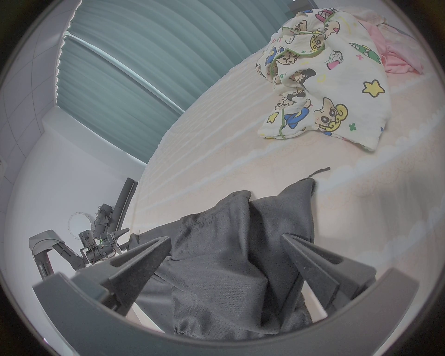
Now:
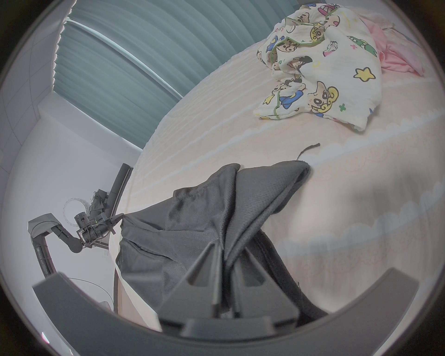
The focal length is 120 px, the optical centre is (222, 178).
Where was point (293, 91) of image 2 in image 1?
[298, 108]
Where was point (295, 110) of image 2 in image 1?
[302, 129]
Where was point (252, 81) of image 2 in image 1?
[252, 96]
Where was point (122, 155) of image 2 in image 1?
[127, 170]
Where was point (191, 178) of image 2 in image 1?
[197, 201]
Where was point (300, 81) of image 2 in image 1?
[303, 95]
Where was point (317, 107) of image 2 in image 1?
[325, 126]
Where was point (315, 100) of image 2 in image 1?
[322, 118]
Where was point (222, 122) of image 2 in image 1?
[226, 141]
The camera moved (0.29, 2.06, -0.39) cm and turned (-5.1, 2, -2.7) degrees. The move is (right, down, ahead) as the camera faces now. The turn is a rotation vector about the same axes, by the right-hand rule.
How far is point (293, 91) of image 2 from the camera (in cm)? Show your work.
Match in image 1: (298, 108)
Lens distortion: too large to triangulate
Depth ≈ 12.3 cm
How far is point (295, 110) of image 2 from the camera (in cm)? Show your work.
Match in image 1: (302, 129)
Lens distortion: too large to triangulate
Depth ≈ 12.4 cm
